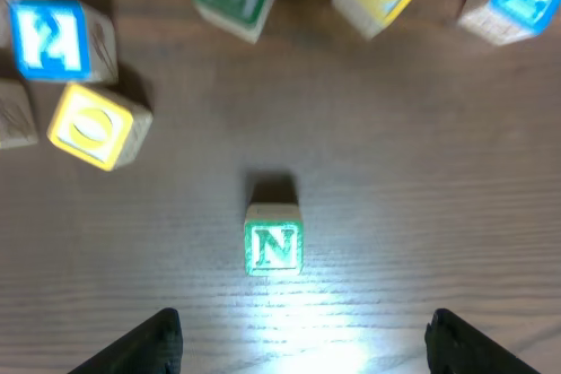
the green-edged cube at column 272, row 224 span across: 2.9 cm
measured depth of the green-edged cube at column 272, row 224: 18.4 cm
